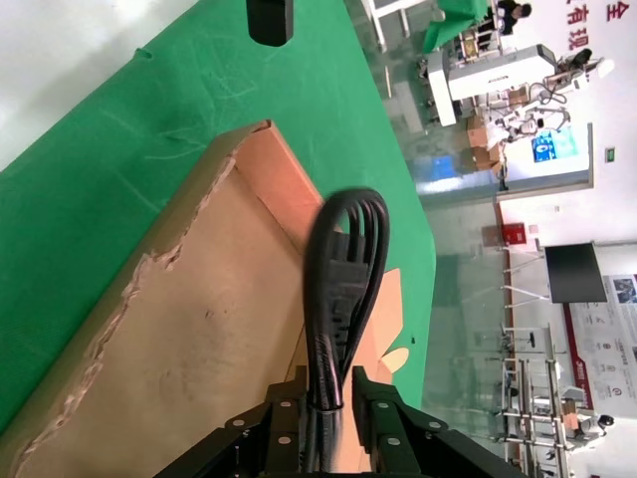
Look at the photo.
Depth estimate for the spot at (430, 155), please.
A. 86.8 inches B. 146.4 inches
B
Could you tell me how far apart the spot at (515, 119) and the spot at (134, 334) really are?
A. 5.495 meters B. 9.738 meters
A
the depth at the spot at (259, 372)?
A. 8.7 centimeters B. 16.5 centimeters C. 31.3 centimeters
C
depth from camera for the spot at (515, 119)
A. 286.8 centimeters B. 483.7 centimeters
B
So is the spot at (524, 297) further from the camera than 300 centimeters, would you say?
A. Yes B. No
A
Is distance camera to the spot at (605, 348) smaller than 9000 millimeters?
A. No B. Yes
B
